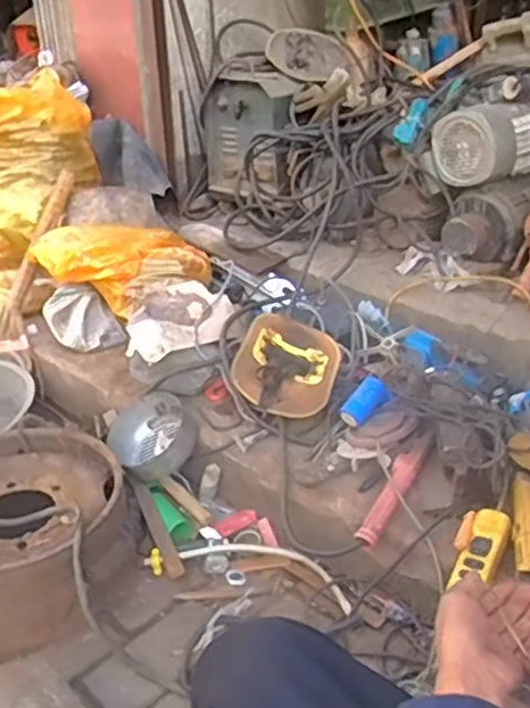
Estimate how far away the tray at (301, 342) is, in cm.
143.3
